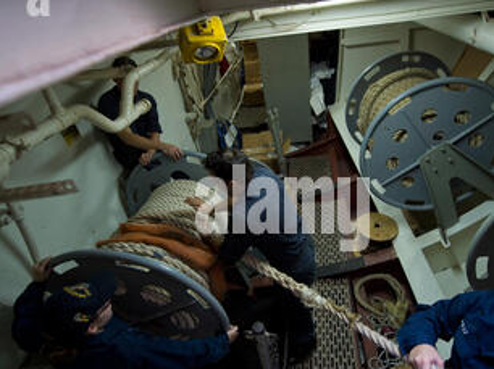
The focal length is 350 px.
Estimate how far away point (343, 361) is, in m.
2.297
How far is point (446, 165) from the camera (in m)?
2.158
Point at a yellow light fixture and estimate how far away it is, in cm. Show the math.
Position in the image: (202, 41)
Endpoints: (181, 53), (223, 29)
Size in pixels = √((223 - 181)² + (53 - 29)²) = 48 px
True size ≈ 22.4 cm
Distance from the camera = focal length · true size / size in pixels = 350 · 22.4 / 48 = 163.3 cm
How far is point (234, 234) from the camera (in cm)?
183.7
